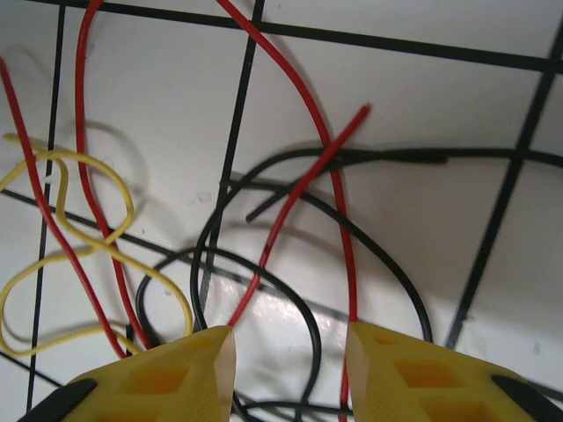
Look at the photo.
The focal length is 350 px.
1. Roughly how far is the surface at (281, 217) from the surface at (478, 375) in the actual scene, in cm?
8.4 cm
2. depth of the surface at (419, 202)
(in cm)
12.1 cm
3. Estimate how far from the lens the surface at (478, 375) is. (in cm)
6.3 cm
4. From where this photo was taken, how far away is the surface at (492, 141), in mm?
111 mm
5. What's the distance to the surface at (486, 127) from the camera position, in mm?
111 mm
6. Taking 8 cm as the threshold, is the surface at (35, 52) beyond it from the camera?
yes
